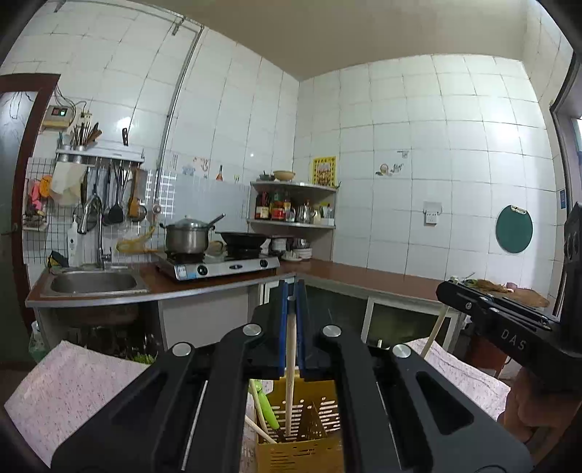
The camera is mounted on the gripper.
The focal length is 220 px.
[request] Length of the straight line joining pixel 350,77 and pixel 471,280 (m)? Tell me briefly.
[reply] The actual distance between pixel 350,77 and pixel 471,280 is close to 2.088 metres.
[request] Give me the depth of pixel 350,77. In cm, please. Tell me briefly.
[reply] Measured from the camera, pixel 350,77 is 180.5 centimetres away.
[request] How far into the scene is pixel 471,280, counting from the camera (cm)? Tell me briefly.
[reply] The estimated depth of pixel 471,280 from the camera is 112.2 centimetres.
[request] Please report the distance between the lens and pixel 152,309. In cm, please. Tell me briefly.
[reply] The camera sees pixel 152,309 at a depth of 81.4 centimetres.
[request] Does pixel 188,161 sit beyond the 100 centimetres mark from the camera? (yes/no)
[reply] yes
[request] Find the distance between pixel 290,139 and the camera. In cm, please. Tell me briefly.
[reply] Pixel 290,139 sits 218.7 centimetres from the camera.
